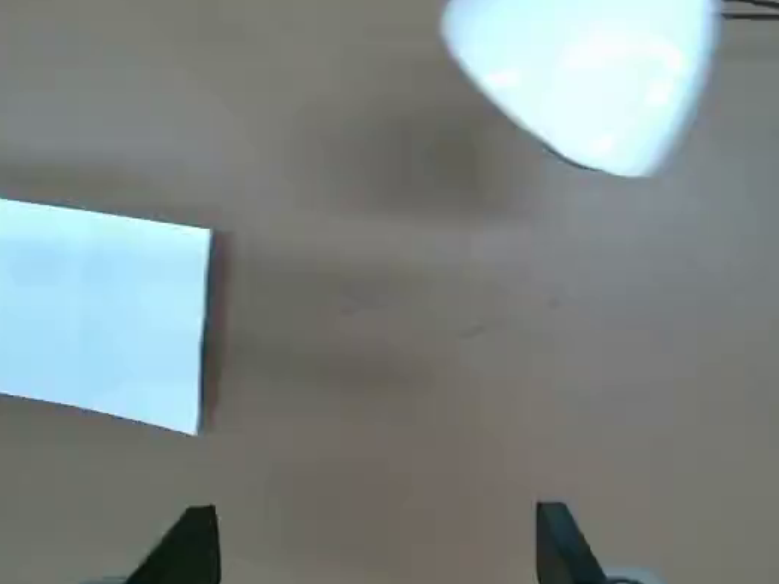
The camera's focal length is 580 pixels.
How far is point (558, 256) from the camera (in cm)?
52.6
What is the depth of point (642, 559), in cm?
54.7
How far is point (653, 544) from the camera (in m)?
0.544
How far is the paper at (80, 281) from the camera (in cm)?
62.5
